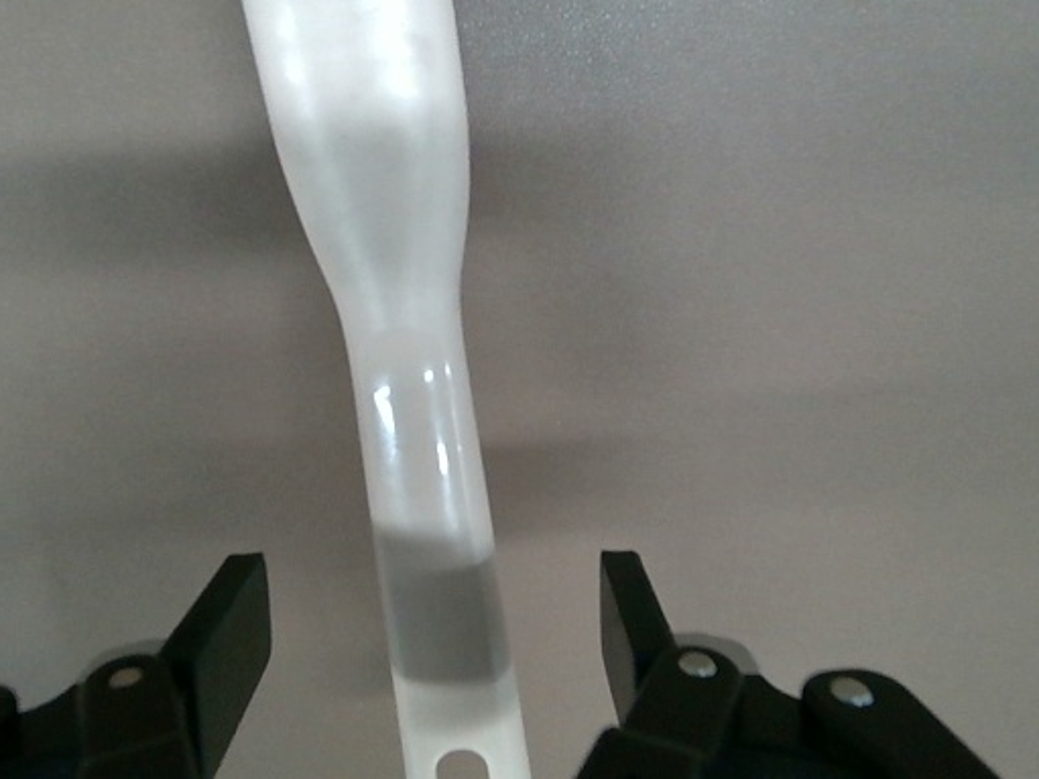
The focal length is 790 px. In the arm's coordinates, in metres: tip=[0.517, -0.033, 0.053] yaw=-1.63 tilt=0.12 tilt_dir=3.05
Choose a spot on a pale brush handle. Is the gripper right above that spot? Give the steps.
Pale brush handle: at (419, 501)
Where the gripper would land: (433, 584)
Gap right in the image ≈ -0.001 m
Gap up in the image ≈ 0.023 m
Image right, in the arm's axes = (cos(yaw), sin(yaw)) = (cos(-1.63), sin(-1.63)) = (-0.059, -0.998)
Image up, in the arm's axes = (-sin(yaw), cos(yaw)) = (0.998, -0.059)
Move = gap right × image right + gap up × image up = -0.001 × (-0.059, -0.998) + 0.023 × (0.998, -0.059) = (0.023, 0.000) m
Goal = tip + move = (0.517, -0.033) + (0.023, 0.000) = (0.540, -0.033) m
Length of the move = √(0.023² + 0.000²) = 0.023 m
Lined up (within 0.02 m)? 0.023 ≥ 0.02, so no
